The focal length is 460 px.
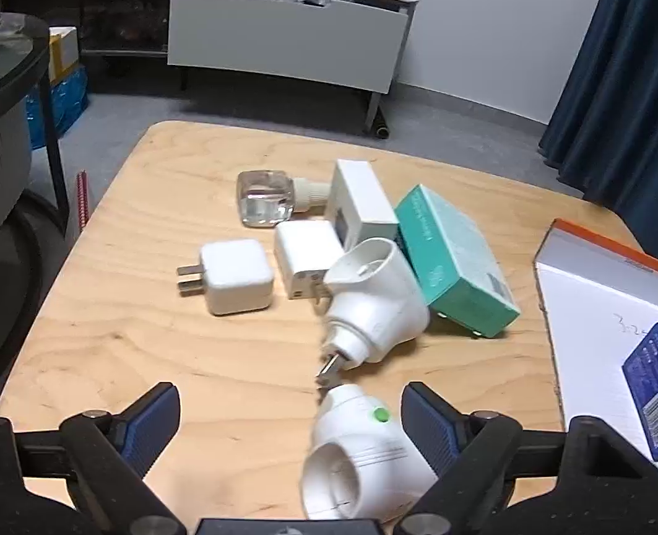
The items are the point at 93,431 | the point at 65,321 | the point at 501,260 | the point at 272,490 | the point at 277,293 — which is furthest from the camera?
the point at 501,260

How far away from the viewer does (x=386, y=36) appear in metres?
1.100

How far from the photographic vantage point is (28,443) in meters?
0.081

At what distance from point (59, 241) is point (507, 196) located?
0.809 m

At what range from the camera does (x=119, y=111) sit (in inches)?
50.21

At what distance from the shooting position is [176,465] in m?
0.206

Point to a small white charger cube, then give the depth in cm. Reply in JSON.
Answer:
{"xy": [235, 277], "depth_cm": 27.2}

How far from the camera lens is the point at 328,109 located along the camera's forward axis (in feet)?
4.982

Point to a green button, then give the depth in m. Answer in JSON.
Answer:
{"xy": [380, 415], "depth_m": 0.201}

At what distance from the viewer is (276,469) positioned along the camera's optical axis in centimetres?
21.7

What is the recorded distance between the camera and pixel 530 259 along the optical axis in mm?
406

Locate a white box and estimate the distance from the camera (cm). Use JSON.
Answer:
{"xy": [362, 199], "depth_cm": 30.5}

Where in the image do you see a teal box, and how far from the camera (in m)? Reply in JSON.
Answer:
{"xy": [454, 258], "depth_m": 0.284}

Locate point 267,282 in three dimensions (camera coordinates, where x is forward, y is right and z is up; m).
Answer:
(0.280, -0.037, -0.009)

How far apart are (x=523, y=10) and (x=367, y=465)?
180.2 cm

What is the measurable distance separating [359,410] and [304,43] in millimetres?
1121

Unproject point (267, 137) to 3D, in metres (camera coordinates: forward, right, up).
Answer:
(0.475, -0.063, 0.138)

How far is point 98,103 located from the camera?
130.0cm

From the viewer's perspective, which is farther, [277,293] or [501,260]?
[501,260]

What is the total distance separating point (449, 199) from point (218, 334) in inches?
11.02

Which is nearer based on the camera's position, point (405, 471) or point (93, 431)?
point (93, 431)

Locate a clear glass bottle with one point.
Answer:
(264, 196)
